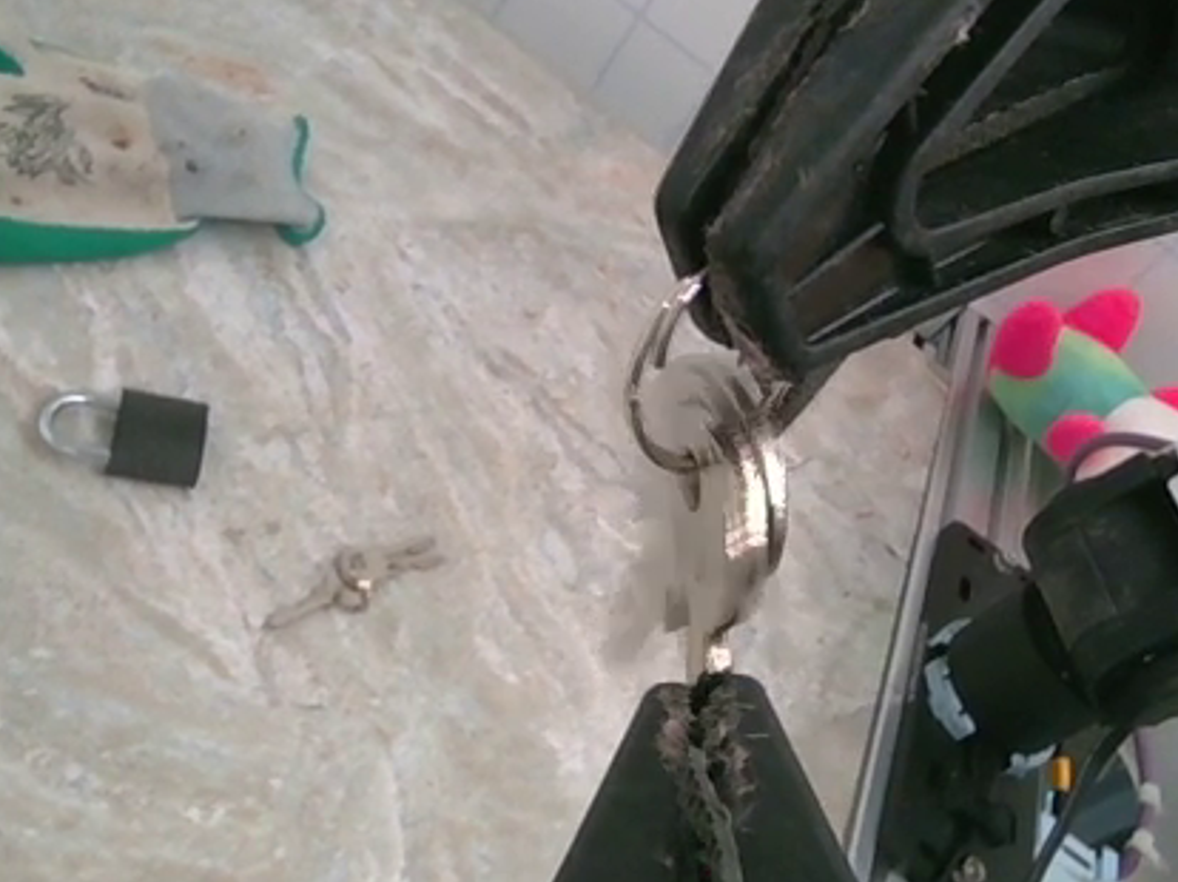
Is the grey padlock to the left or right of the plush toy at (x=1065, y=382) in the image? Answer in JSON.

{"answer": "left"}

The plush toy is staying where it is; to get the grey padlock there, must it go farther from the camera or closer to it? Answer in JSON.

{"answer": "farther"}

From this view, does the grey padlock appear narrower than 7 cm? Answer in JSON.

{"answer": true}

